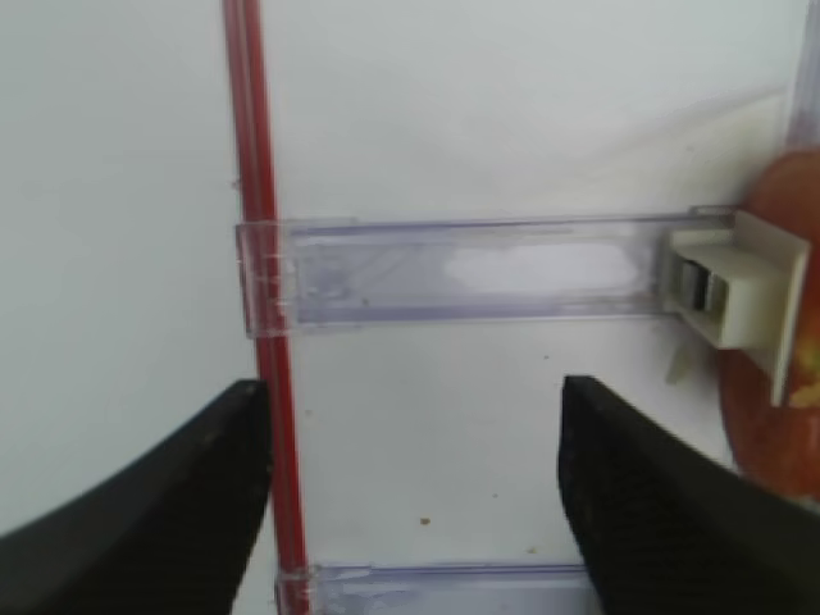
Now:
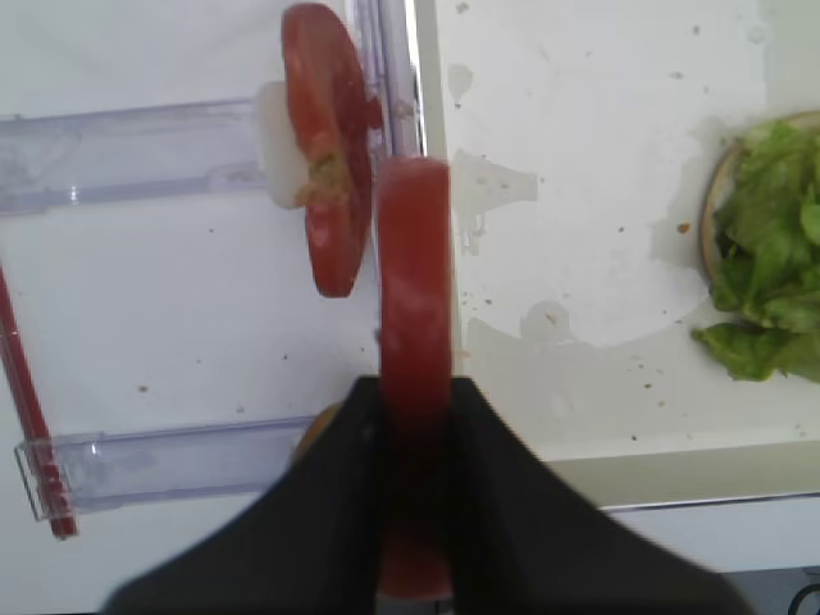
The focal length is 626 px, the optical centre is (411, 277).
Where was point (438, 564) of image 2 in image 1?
moved
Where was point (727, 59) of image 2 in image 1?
out of view
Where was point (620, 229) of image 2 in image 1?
out of view
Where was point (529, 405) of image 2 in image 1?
out of view
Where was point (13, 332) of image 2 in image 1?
[291, 453]
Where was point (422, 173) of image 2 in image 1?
moved
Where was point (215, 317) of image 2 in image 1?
[528, 453]
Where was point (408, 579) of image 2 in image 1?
moved
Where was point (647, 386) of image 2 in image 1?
out of view
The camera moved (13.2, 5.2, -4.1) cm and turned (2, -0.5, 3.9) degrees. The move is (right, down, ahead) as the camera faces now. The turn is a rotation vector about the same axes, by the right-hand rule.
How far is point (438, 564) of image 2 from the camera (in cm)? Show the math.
In image 1: it moved, so can't triangulate
Depth ≈ 11.5 cm
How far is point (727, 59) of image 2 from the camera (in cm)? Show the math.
In image 1: out of view, so can't triangulate
Depth ≈ 23.2 cm
